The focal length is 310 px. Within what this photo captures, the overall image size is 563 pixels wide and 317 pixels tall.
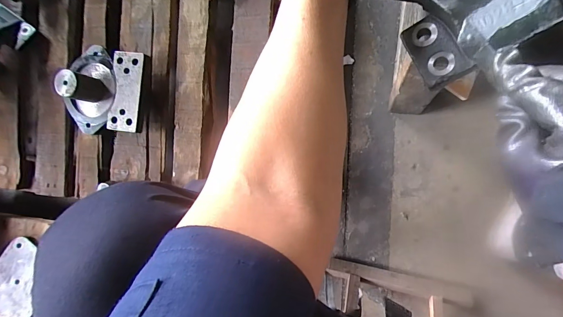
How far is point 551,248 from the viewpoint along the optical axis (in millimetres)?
223

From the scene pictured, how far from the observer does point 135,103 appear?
535mm

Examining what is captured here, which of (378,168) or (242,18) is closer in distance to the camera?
(242,18)

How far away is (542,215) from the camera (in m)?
0.221

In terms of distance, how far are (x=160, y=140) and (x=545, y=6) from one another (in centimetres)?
55.6

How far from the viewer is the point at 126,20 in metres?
0.576

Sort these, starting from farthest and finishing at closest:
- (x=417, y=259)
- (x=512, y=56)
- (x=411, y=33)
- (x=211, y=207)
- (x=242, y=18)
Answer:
(x=417, y=259) > (x=242, y=18) > (x=411, y=33) > (x=512, y=56) > (x=211, y=207)

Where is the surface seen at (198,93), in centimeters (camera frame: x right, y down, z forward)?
(-14.9, -11.6, 56.0)

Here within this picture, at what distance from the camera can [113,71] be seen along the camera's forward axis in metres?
0.547

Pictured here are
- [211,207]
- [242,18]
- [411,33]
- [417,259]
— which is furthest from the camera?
[417,259]

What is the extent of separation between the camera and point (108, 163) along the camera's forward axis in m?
0.610

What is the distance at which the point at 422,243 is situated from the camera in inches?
24.60

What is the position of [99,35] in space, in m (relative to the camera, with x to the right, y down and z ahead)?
(-0.338, -0.229, 0.580)

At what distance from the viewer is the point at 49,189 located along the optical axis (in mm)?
571

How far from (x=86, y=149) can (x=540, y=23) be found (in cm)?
65.8

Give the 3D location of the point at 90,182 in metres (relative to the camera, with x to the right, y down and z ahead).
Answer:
(-0.359, 0.045, 0.588)

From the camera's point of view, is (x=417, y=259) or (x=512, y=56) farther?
(x=417, y=259)

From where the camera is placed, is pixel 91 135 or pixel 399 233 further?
pixel 399 233

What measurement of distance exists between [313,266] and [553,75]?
9.10 inches

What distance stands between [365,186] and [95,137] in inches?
20.91

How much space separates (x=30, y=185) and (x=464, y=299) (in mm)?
850

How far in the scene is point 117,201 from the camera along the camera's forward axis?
6.81 inches

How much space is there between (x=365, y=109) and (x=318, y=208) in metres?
0.507
